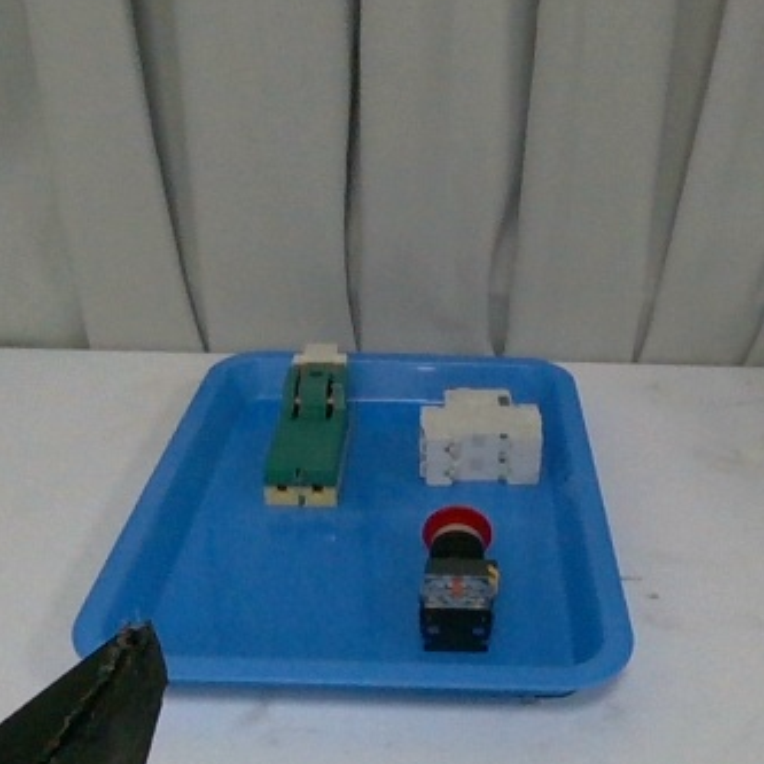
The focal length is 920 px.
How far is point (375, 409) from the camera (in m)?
0.663
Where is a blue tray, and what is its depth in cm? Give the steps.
Position in the image: (264, 597)
Opposite edges: (132, 515), (607, 529)
Apparent size = √((607 - 132)² + (529 - 515)²) = 475 px
Real size ≈ 26.0 cm
Depth = focal length × real size / apparent size = 920 × 26.0 / 475 = 50.4 cm
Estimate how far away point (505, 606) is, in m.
0.485
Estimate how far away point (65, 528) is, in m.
0.535
